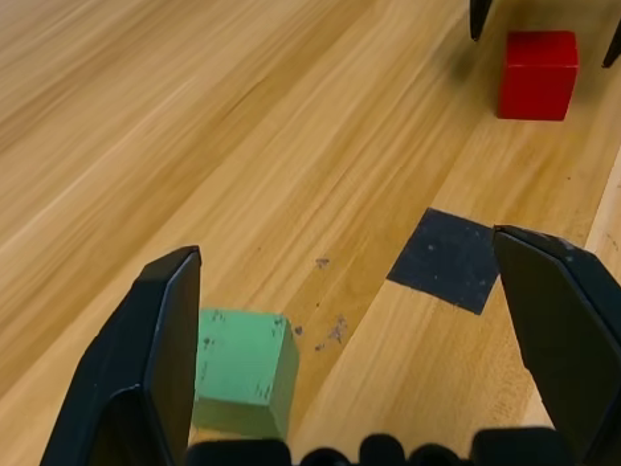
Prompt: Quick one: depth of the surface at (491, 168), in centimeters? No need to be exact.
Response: 32 cm

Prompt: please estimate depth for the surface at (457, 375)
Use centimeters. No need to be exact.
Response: 24 cm

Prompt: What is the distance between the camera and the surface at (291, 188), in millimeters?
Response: 325 mm

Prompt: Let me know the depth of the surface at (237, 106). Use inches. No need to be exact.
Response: 15 in

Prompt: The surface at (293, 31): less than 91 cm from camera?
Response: yes

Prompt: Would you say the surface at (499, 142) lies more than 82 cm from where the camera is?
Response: no

